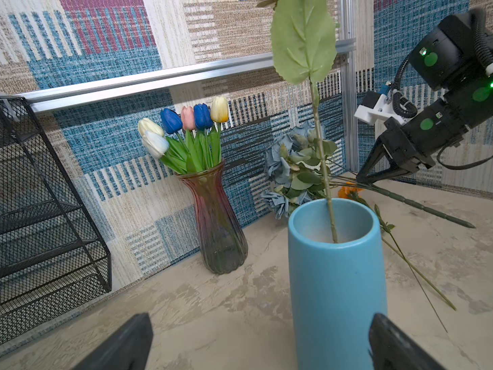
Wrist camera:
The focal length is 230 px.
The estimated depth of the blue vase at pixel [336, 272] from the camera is 16.1 cm.
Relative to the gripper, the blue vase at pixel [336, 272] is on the right.
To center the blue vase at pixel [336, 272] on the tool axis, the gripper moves 5.5 cm to the right and 3.0 cm down.
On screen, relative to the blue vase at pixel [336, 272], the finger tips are lower.
